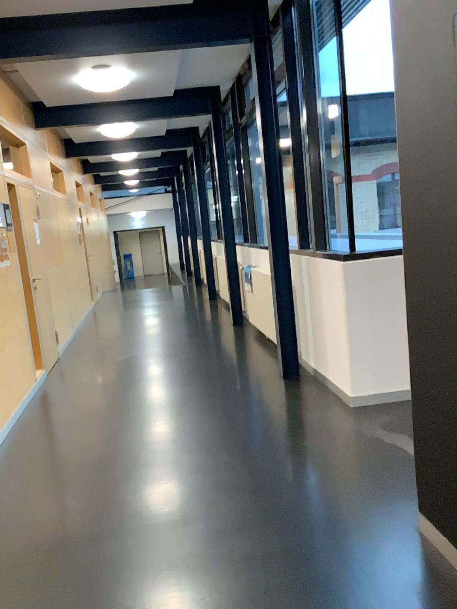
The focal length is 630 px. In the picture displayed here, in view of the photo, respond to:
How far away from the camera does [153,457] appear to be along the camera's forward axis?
397 centimetres

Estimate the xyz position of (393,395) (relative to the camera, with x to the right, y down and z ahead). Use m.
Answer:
(1.19, 0.65, 4.50)

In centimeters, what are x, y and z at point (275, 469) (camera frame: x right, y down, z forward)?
(27, 95, 360)

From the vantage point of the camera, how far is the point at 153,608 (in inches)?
93.1

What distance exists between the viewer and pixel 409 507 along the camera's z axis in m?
2.99

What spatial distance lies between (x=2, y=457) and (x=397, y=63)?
11.1ft

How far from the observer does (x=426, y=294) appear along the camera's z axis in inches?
96.8

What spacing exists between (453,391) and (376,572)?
796 mm

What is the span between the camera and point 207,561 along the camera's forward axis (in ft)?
8.77

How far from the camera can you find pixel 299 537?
280 cm

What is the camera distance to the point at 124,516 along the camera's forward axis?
3175mm

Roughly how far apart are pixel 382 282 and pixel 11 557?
2.91 meters

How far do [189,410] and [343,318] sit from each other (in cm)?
139

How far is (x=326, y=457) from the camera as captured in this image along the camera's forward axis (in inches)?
146

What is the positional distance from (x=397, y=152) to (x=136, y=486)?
2.27 metres

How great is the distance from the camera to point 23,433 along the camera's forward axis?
15.2 feet

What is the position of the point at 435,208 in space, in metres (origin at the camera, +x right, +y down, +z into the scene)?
(0.77, -0.35, 2.33)
